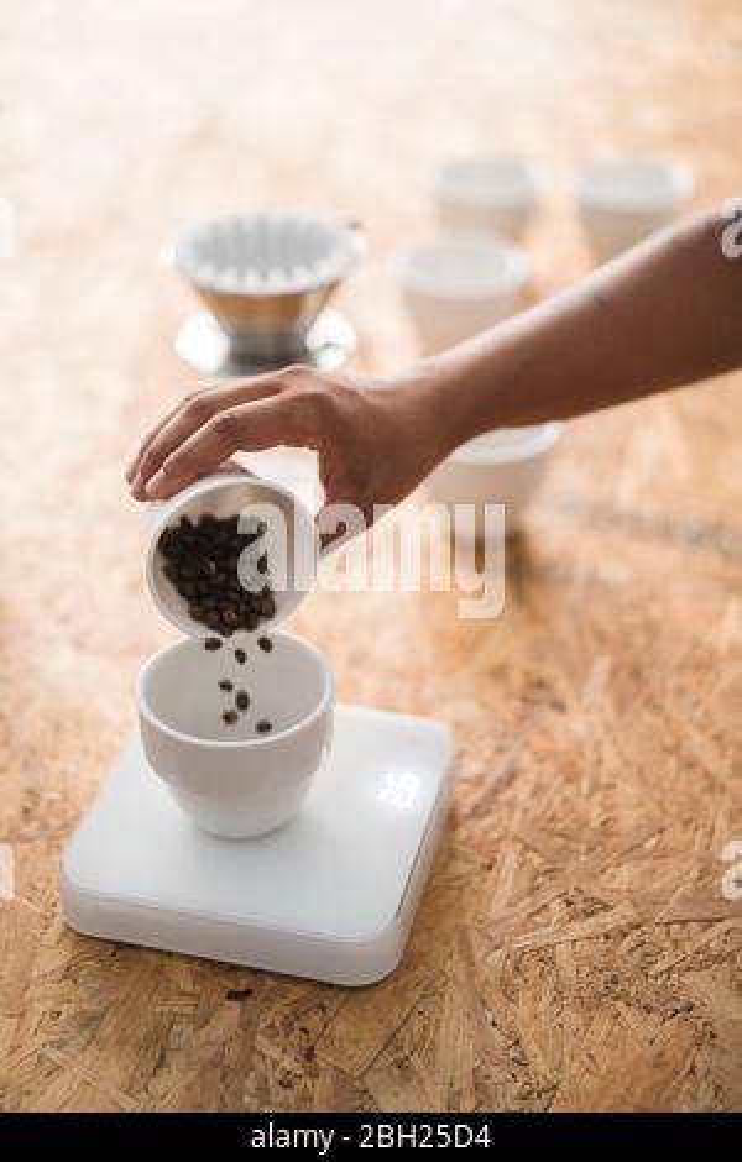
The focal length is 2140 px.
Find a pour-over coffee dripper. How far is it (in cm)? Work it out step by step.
Pixel: (265, 290)
Edge pixels: (179, 335), (362, 245)
Size in the image = sqrt((362 - 179)**2 + (335 - 245)**2) = 204 px
Real size ~ 11.8 cm
Distance = focal length * real size / size in the image = 2140 * 11.8 / 204 = 123.8 cm
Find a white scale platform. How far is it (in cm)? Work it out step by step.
Pixel: (275, 876)
Edge pixels: (63, 901), (439, 826)
Size in the image = sqrt((439 - 63)**2 + (901 - 826)**2) = 383 px
Real size ~ 16.5 cm
Distance = focal length * real size / size in the image = 2140 * 16.5 / 383 = 92.2 cm
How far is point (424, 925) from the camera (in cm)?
92.5
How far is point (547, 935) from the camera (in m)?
0.920
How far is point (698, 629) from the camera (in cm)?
111.1
